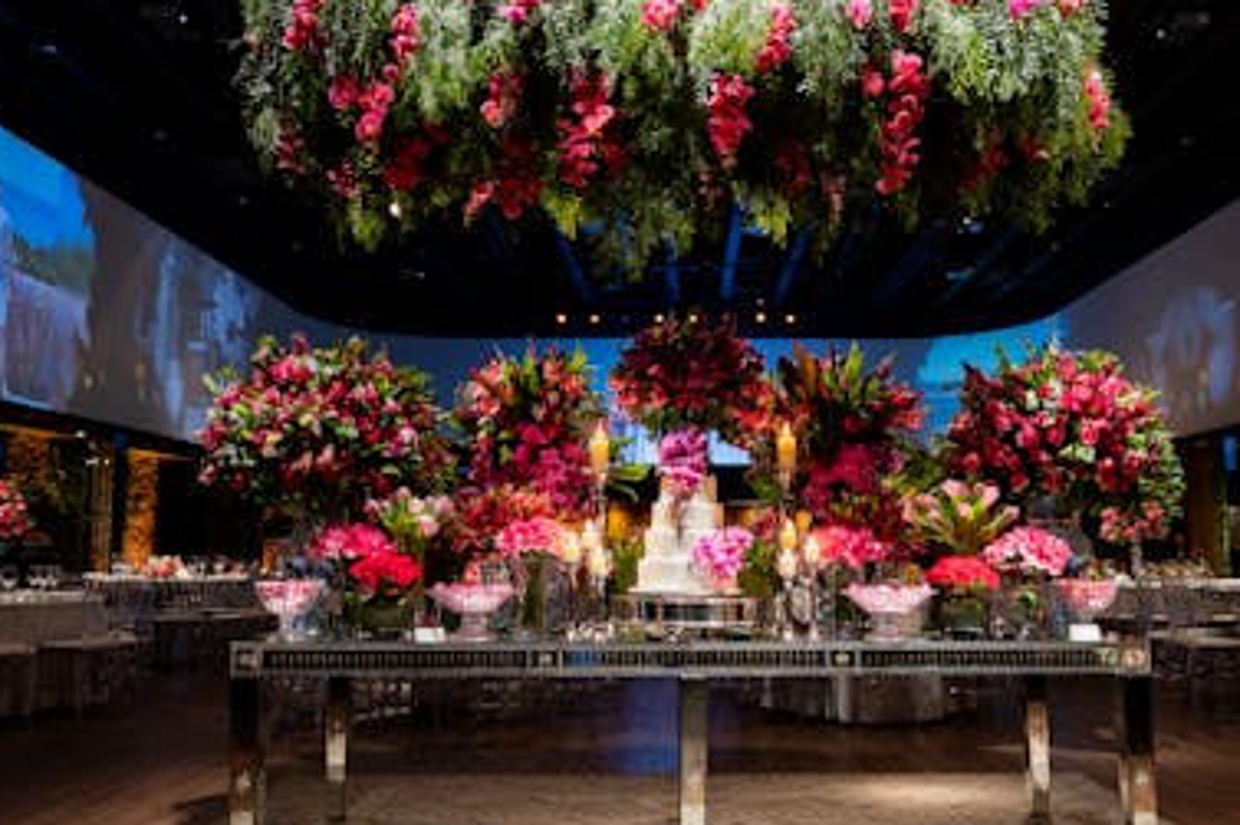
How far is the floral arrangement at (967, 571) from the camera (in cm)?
422.7
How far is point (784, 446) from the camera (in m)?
4.809
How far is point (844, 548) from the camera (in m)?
4.336
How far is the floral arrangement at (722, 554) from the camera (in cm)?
471.9
